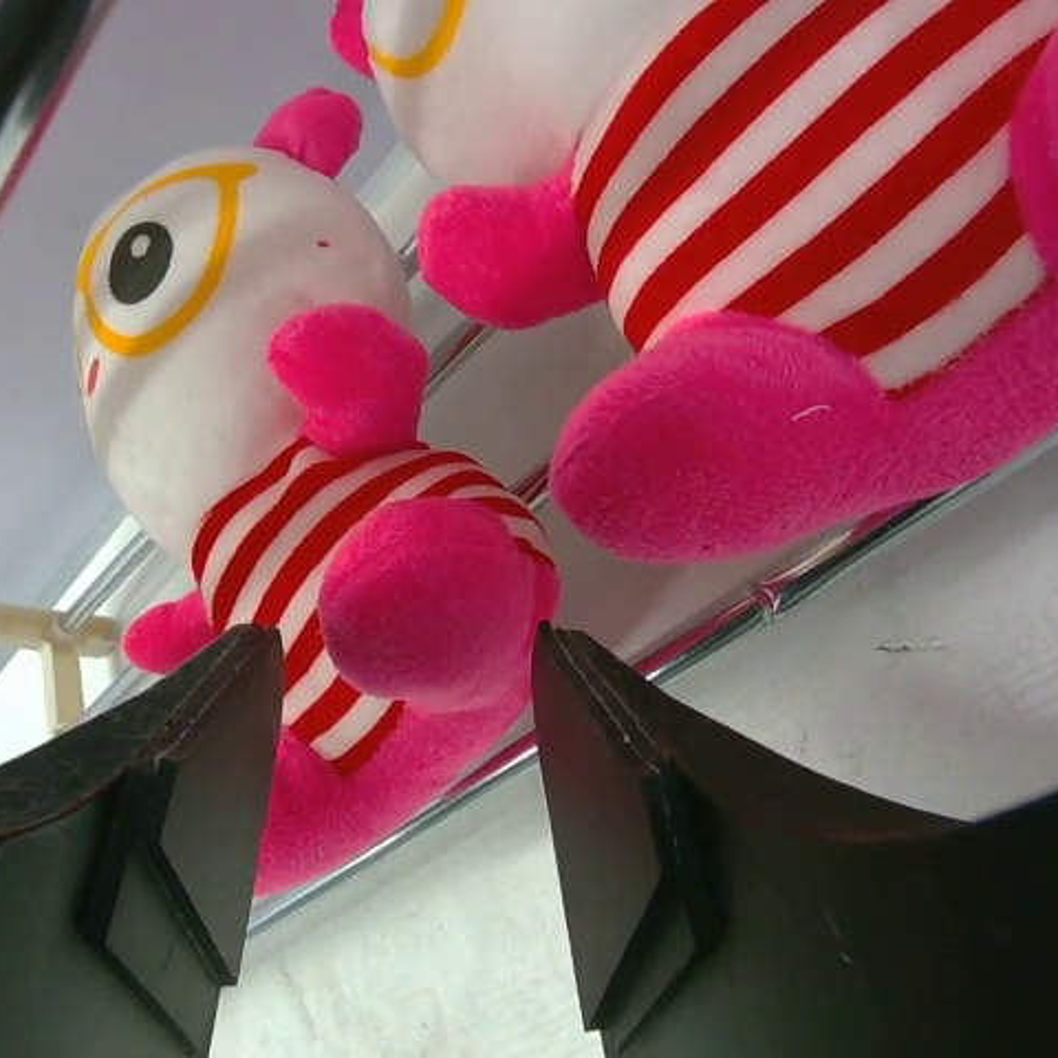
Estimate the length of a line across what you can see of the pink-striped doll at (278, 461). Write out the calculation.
Real size ≈ 15.8 cm
Endpoints: (153, 176), (427, 802)
Size in pixels = √((427 - 153)² + (802 - 176)²) = 683 px
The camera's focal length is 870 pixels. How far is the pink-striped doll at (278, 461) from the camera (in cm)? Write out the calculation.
Distance = focal length × real size / size in pixels = 870 × 15.8 / 683 = 20.1 cm
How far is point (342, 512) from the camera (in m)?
0.184
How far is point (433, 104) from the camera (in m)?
0.172
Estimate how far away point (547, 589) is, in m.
0.171
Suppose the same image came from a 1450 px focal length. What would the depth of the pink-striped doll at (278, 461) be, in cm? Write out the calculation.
Distance = focal length × real size / size in pixels = 1450 × 15.8 / 683 = 33.5 cm
